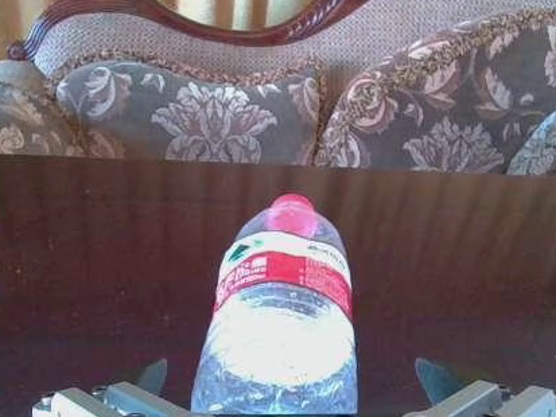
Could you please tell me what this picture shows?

A clear plastic bottle with a red cap and a red and white label stands in front of a dark brown surface, with a floral-patterned sofa behind it and parts of a gripper at the bottom edge.

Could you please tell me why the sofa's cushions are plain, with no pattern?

The cushions aren't actually plain, as they have a floral pattern.

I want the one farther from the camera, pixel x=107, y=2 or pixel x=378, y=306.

Pixel x=107, y=2.

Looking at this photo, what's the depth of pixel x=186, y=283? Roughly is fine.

~32 centimetres.

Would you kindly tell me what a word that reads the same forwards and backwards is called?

It is called a palindrome.

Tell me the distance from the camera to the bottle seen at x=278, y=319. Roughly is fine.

~21 centimetres.

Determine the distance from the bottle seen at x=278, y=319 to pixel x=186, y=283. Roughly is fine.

~13 centimetres.

